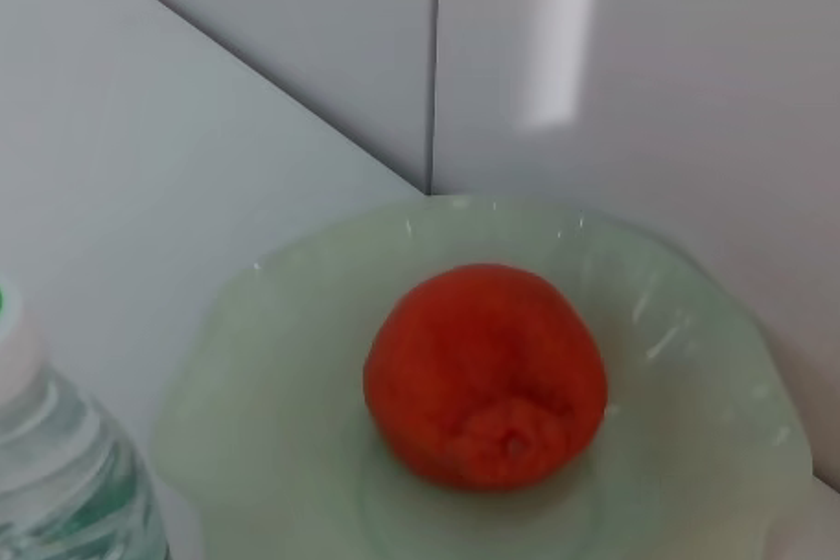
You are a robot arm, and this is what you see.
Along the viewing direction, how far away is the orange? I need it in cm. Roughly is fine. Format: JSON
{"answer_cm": 39}

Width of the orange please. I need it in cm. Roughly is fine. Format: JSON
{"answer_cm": 8}

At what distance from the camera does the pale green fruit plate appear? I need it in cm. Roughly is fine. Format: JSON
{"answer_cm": 40}

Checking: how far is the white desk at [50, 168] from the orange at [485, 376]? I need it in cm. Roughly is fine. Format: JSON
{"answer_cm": 26}

